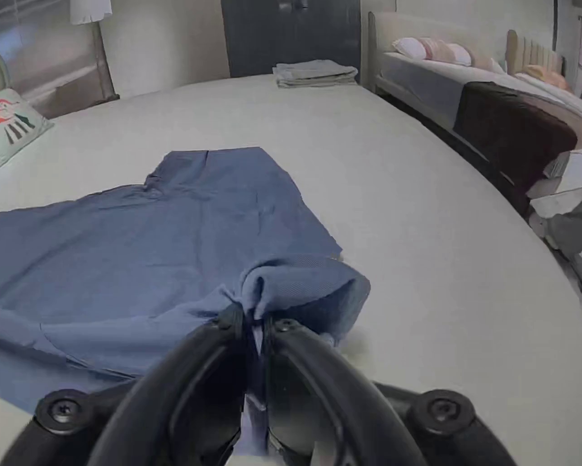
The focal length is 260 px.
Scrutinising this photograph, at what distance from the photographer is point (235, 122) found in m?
0.566

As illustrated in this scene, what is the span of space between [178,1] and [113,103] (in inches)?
68.92

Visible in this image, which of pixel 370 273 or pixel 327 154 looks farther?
pixel 327 154

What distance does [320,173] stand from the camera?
0.392m

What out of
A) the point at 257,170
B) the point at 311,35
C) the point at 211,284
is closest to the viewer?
the point at 211,284

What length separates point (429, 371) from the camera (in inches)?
7.04

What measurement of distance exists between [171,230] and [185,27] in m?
2.671

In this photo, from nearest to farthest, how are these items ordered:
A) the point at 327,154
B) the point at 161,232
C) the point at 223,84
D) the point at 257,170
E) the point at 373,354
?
the point at 373,354 < the point at 161,232 < the point at 257,170 < the point at 327,154 < the point at 223,84

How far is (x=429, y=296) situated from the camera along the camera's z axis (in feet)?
0.760

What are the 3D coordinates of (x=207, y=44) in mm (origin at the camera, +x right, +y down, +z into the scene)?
(-807, -1883, 2004)

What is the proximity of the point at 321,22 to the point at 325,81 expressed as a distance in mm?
2014

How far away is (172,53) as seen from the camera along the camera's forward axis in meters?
1.978

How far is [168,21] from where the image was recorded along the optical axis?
173.4 cm

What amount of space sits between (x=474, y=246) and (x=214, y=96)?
2.843 ft

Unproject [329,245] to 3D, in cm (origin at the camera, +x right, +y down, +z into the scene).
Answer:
(4.1, 1.4, 27.6)

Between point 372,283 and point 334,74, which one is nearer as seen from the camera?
point 372,283

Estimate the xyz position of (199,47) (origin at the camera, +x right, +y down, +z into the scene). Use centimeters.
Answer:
(-89.8, -185.9, 200.0)

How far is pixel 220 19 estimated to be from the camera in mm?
1842

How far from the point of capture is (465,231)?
0.292m

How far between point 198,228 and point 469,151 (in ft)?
5.599

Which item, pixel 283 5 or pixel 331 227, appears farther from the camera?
pixel 283 5

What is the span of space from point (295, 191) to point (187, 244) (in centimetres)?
15.7

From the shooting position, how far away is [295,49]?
2.198 meters
